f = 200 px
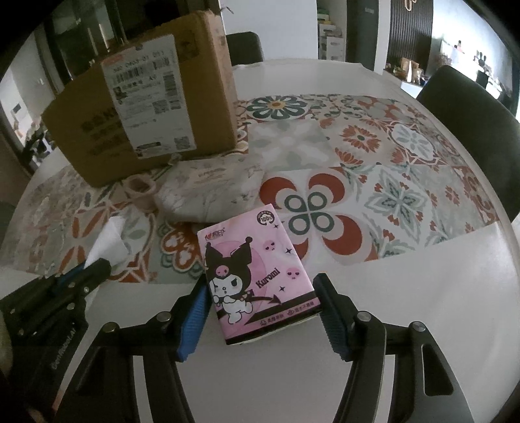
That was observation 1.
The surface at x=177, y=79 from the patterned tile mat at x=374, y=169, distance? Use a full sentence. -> The surface at x=177, y=79 and the patterned tile mat at x=374, y=169 are 207 millimeters apart.
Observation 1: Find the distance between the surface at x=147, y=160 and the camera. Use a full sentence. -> The picture puts the surface at x=147, y=160 at a depth of 198 millimeters.
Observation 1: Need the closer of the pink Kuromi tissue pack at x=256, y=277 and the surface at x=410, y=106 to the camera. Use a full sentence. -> Depth-wise, of the pink Kuromi tissue pack at x=256, y=277 and the surface at x=410, y=106, the nearer is the pink Kuromi tissue pack at x=256, y=277.
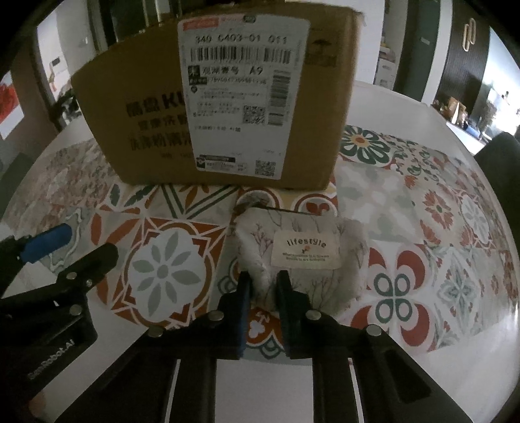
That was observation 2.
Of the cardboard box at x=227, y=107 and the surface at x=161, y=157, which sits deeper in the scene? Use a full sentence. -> Given the cardboard box at x=227, y=107 and the surface at x=161, y=157, the farther one from the lens is the surface at x=161, y=157.
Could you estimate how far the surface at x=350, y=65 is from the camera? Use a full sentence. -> The estimated depth of the surface at x=350, y=65 from the camera is 79 millimeters.
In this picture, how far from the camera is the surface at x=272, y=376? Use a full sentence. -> The camera is separated from the surface at x=272, y=376 by 101 millimeters.
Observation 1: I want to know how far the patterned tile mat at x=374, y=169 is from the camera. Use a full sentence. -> From the look of it, the patterned tile mat at x=374, y=169 is 179 millimeters from the camera.
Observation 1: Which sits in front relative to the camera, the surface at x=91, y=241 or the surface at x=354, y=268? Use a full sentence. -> From the camera's viewpoint, the closer of the surface at x=91, y=241 and the surface at x=354, y=268 is the surface at x=354, y=268.
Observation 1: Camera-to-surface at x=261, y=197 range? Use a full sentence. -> From the look of it, the surface at x=261, y=197 is 172 millimeters from the camera.
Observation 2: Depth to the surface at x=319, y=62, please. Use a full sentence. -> The surface at x=319, y=62 appears at a camera distance of 81 millimeters.
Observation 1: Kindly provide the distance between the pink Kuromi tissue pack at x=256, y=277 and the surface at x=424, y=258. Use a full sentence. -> The 3D distance between the pink Kuromi tissue pack at x=256, y=277 and the surface at x=424, y=258 comes to 141 millimeters.
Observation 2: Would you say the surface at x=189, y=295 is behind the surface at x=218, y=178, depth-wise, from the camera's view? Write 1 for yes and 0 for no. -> 0
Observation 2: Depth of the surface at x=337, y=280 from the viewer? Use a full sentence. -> From where the picture was taken, the surface at x=337, y=280 is about 125 millimeters away.
